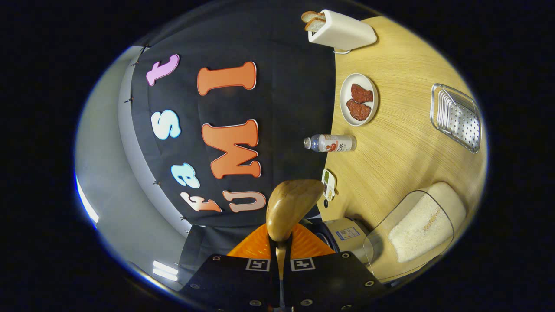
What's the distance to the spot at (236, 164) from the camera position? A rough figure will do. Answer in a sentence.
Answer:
The camera is 76 cm from the spot at (236, 164).
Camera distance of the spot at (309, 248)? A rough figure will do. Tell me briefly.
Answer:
Estimated at 8 cm.
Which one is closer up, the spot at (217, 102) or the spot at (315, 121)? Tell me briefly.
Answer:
The spot at (217, 102), I think.
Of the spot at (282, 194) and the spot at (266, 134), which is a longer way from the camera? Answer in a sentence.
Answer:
I think the spot at (266, 134).
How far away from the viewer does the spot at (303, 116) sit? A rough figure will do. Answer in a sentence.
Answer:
I'd say 65 cm.
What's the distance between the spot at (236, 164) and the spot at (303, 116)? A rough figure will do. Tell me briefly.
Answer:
~47 cm
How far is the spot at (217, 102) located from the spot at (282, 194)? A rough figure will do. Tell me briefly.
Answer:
Straight line: 66 cm.
